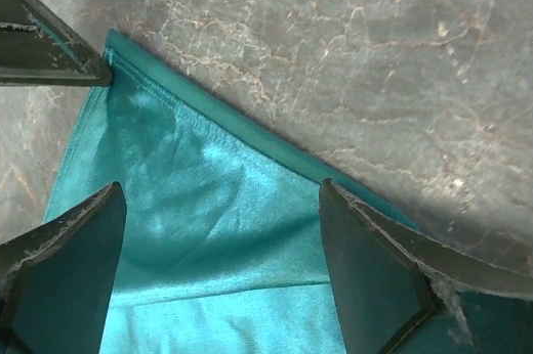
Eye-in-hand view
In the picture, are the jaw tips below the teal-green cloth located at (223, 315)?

No.

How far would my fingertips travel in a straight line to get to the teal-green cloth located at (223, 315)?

0.069 metres.

